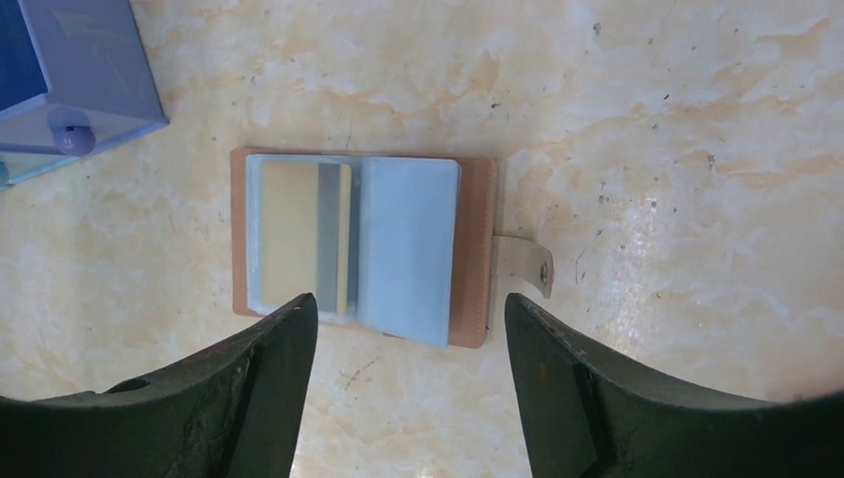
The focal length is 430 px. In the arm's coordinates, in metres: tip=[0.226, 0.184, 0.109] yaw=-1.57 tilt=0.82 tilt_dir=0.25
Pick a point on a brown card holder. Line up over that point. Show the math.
Brown card holder: at (480, 249)
Where the gripper would land: (451, 270)
Gap right in the picture ≈ 0.013 m
Gap up in the picture ≈ 0.010 m
Picture right, in the arm's axes = (cos(yaw), sin(yaw)) = (cos(-1.57), sin(-1.57)) = (0.001, -1.000)
Picture up, in the arm's axes = (-sin(yaw), cos(yaw)) = (1.000, 0.001)
Move = gap right · picture right + gap up · picture up = 0.013 · (0.001, -1.000) + 0.010 · (1.000, 0.001) = (0.010, -0.013) m
Goal = tip + move = (0.226, 0.184) + (0.010, -0.013) = (0.236, 0.171) m
Length of the move = √(0.010² + (-0.013)²) = 0.016 m
Lined up to begin with (within 0.02 m)? 0.016 < 0.02, so yes
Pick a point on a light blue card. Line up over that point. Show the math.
Light blue card: at (408, 249)
Where the gripper would land: (451, 270)
Gap right in the picture ≈ -0.024 m
Gap up in the picture ≈ 0.010 m
Picture right, in the arm's axes = (cos(yaw), sin(yaw)) = (cos(-1.57), sin(-1.57)) = (0.001, -1.000)
Picture up, in the arm's axes = (-sin(yaw), cos(yaw)) = (1.000, 0.001)
Move = gap right · picture right + gap up · picture up = -0.024 · (0.001, -1.000) + 0.010 · (1.000, 0.001) = (0.010, 0.024) m
Goal = tip + move = (0.226, 0.184) + (0.010, 0.024) = (0.236, 0.208) m
Length of the move = √(0.010² + 0.024²) = 0.026 m
Lined up to begin with (within 0.02 m)? 0.026 ≥ 0.02, so no
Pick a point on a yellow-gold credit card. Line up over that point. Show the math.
Yellow-gold credit card: at (299, 234)
Where the gripper would land: (451, 270)
Gap right in the picture ≈ -0.091 m
Gap up in the picture ≈ 0.017 m
Picture right, in the arm's axes = (cos(yaw), sin(yaw)) = (cos(-1.57), sin(-1.57)) = (0.001, -1.000)
Picture up, in the arm's axes = (-sin(yaw), cos(yaw)) = (1.000, 0.001)
Move = gap right · picture right + gap up · picture up = -0.091 · (0.001, -1.000) + 0.017 · (1.000, 0.001) = (0.017, 0.091) m
Goal = tip + move = (0.226, 0.184) + (0.017, 0.091) = (0.243, 0.275) m
Length of the move = √(0.017² + 0.091²) = 0.093 m
Lined up to begin with (within 0.02 m)? 0.093 ≥ 0.02, so no
